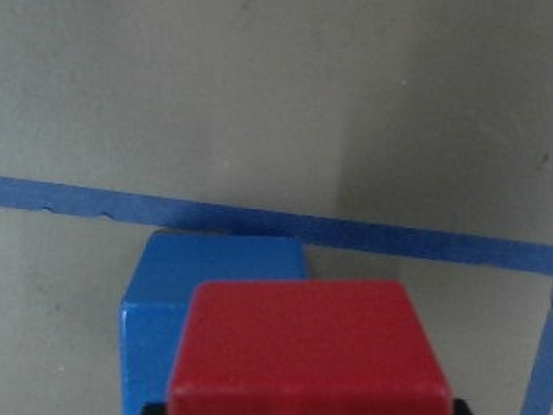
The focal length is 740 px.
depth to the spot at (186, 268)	8.2 inches
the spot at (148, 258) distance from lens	8.4 inches
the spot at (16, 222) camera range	9.1 inches
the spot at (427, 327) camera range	9.6 inches
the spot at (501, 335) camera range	9.7 inches
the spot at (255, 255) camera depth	8.6 inches
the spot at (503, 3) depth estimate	8.3 inches
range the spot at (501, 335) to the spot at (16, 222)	6.3 inches
